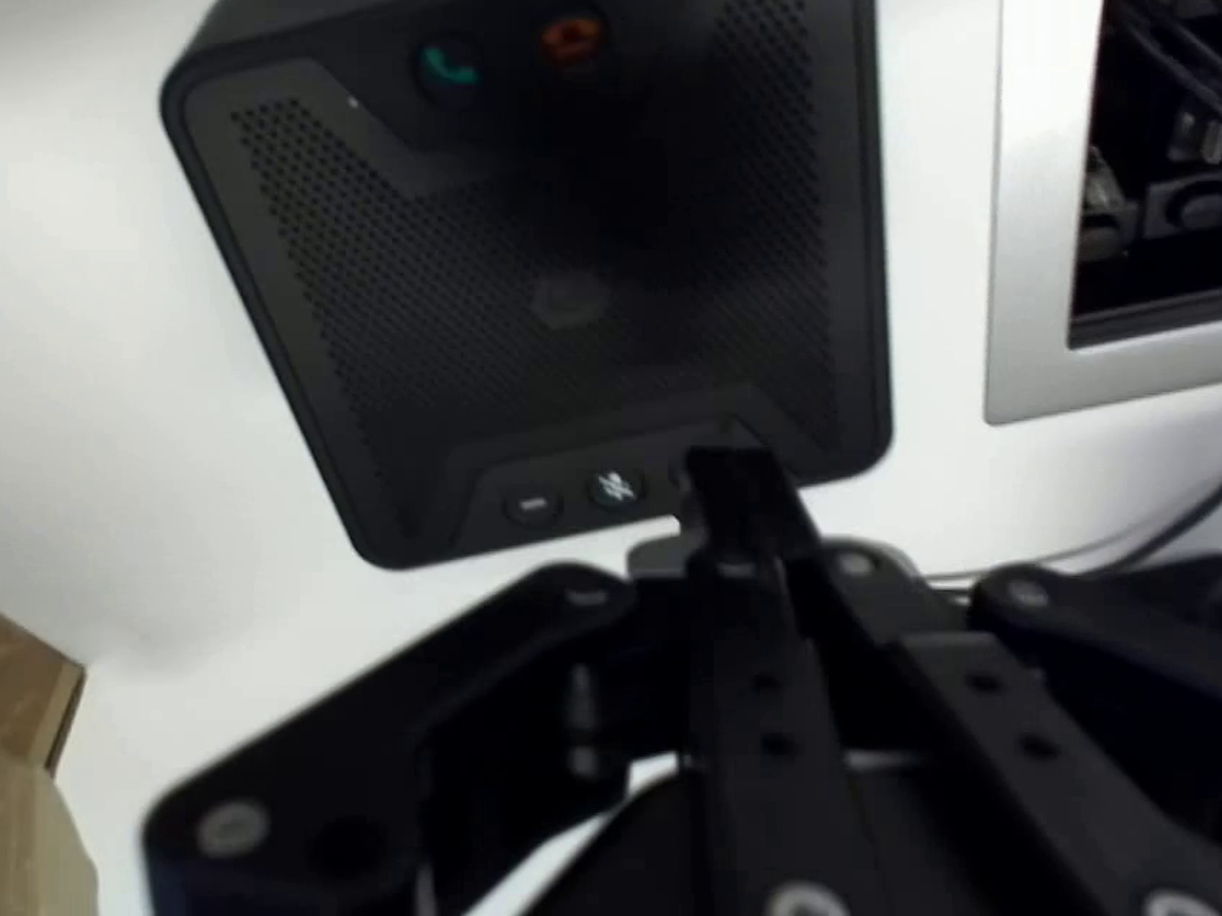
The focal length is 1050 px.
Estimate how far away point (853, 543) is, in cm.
13.1
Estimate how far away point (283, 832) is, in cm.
8.5
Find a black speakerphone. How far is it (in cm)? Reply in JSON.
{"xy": [488, 269], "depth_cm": 18.6}
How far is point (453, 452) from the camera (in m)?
0.207
